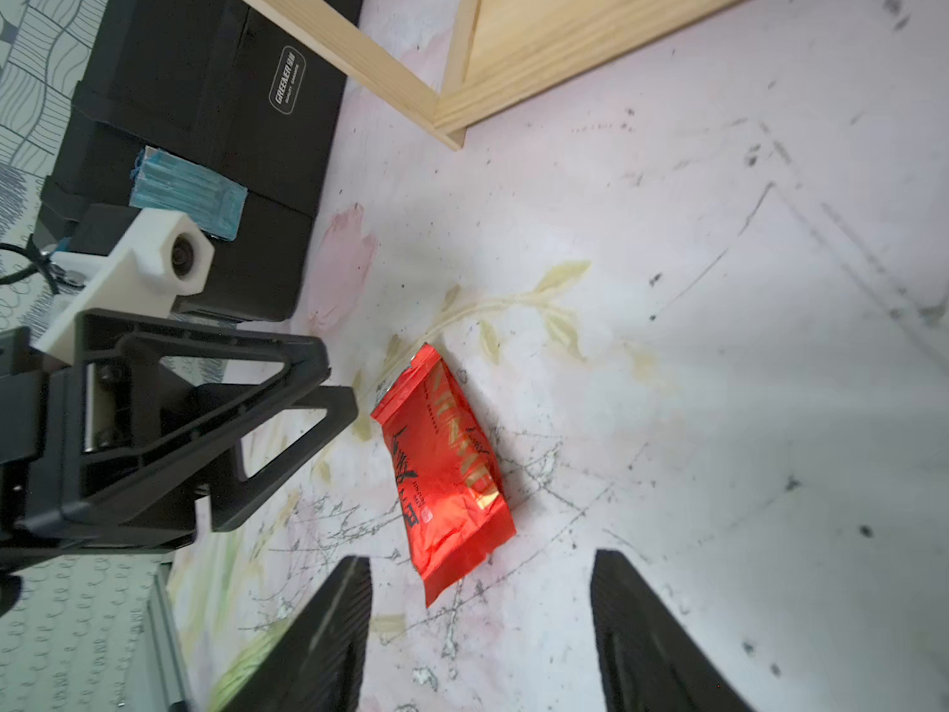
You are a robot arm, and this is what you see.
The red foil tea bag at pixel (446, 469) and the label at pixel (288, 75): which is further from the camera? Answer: label
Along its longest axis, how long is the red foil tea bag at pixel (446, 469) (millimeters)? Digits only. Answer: 103
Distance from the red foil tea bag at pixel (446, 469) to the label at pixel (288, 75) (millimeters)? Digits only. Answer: 380
